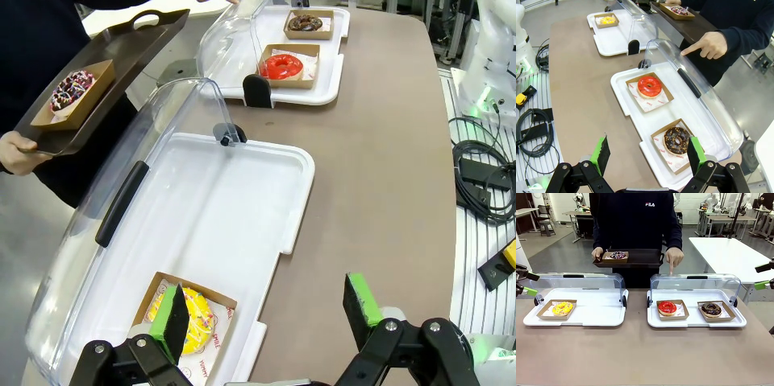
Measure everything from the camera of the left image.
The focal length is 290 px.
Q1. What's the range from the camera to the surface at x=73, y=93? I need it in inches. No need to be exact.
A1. 15 inches

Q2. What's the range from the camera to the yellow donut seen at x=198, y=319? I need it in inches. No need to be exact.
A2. 14 inches

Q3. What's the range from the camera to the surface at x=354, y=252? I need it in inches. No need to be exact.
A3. 16 inches

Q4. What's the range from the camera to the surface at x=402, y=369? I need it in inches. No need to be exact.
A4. 12 inches

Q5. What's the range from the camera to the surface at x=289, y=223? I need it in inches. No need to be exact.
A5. 16 inches

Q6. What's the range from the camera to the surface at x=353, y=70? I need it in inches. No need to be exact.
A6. 24 inches

